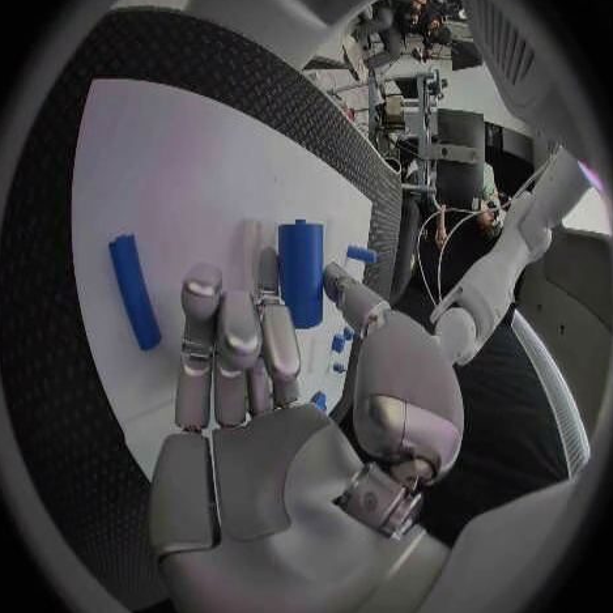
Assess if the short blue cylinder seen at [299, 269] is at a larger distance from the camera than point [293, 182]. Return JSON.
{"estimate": false}
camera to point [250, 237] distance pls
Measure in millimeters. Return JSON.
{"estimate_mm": 125}
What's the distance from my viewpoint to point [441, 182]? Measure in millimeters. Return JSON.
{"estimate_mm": 775}
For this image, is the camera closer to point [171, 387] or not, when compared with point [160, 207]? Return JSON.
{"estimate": false}
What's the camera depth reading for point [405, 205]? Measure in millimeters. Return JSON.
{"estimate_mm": 1052}
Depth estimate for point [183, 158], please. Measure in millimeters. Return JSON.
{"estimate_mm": 74}
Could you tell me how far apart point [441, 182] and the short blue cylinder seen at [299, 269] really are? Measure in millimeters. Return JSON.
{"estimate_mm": 1197}
